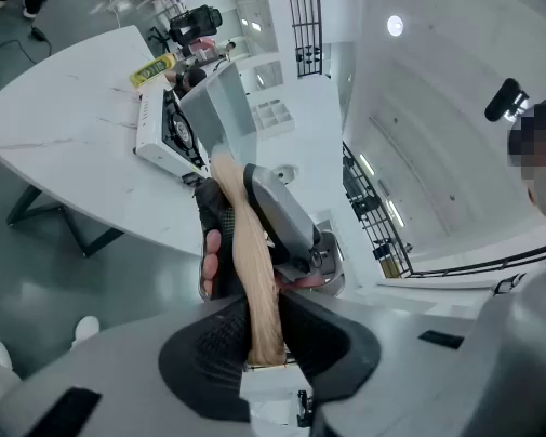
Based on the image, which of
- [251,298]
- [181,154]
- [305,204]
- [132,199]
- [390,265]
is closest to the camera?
[251,298]

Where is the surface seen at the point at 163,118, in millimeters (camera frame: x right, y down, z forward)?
(-316, -285, 367)

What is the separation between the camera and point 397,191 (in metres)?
4.89

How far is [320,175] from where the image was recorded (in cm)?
284.3

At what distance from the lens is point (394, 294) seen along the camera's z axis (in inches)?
93.04

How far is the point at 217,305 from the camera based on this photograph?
8.3 centimetres

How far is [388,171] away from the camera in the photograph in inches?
197.44

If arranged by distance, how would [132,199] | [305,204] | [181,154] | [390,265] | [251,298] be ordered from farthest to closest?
[390,265] → [305,204] → [181,154] → [132,199] → [251,298]

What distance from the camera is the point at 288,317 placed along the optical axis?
9.4 centimetres

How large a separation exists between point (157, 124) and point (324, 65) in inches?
225.17

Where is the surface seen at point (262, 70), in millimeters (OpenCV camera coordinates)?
(-279, -4026, 3463)

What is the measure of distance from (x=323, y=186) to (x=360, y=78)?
4322 millimetres

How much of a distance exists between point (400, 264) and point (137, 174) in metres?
4.83

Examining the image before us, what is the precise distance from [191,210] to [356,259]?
4.28m

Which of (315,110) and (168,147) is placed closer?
(168,147)

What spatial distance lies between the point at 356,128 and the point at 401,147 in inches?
77.42

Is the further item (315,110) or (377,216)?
(377,216)

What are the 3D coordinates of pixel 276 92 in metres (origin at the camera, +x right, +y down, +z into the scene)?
(0.093, -3.096, 3.362)

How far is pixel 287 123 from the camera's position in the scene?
3011 mm

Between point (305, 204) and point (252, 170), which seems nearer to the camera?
point (252, 170)

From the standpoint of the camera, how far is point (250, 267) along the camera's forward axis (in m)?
0.10

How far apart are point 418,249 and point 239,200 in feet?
21.35

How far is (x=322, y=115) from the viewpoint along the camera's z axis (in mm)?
3084
